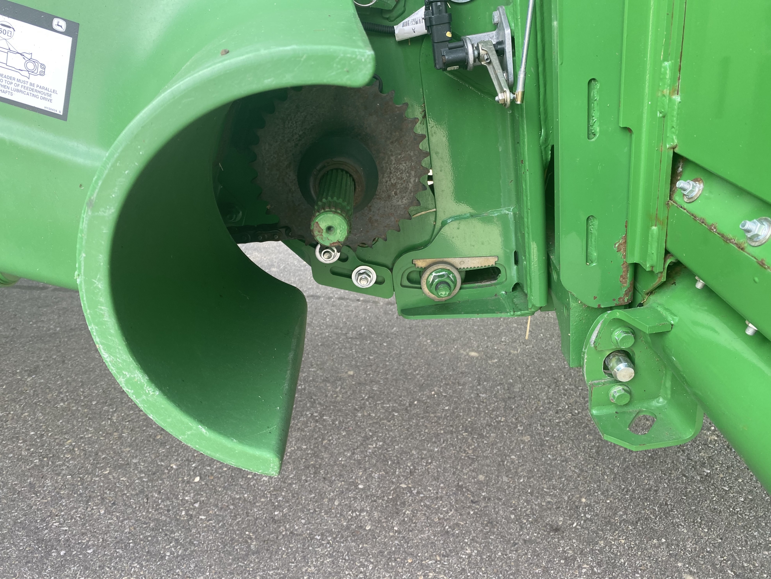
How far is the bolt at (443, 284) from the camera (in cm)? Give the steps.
Edge pixels: (420, 282), (461, 282)
Actual span ~ 5.6 cm
Span in pixels = 461 - 420 = 41 px
Focal length ~ 580 px
Distance from the camera = focal length * actual span / span in pixels = 580 * 5.6 / 41 = 79.2 cm
